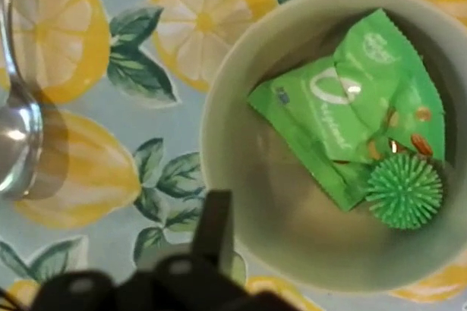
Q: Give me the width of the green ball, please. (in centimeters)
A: Roughly 3.9 cm.
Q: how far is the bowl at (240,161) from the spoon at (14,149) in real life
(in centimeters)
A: Roughly 12.9 cm.
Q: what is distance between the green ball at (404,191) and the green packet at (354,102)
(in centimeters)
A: Estimated: 5.2 cm.
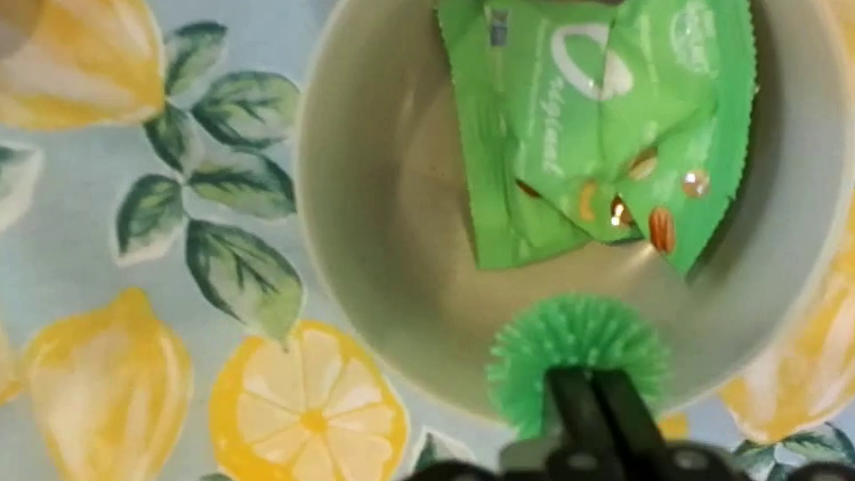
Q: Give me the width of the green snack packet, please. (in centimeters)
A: Roughly 8.3 cm.
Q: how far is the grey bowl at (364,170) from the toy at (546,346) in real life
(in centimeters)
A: Roughly 10.6 cm.
